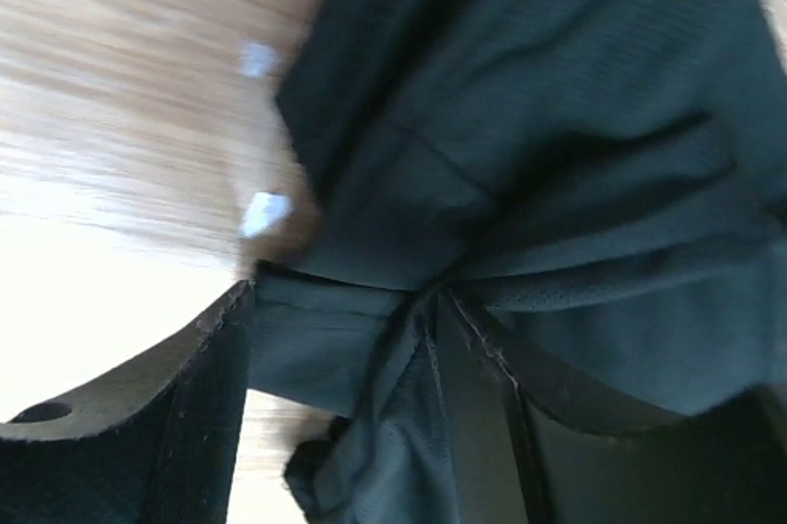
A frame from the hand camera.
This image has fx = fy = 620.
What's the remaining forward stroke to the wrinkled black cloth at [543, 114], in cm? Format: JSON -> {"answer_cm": 1.5}
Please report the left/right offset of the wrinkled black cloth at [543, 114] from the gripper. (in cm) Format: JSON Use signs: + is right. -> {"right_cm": 4.1}
